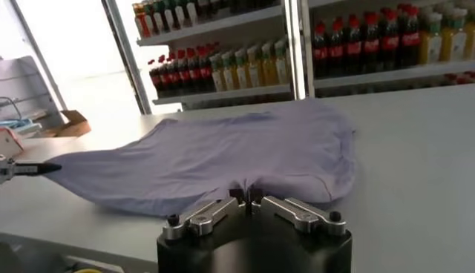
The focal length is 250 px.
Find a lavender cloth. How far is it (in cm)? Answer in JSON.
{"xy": [279, 149], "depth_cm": 48.6}
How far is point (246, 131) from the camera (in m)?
0.60
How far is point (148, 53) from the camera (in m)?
2.21
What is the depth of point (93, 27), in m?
2.30
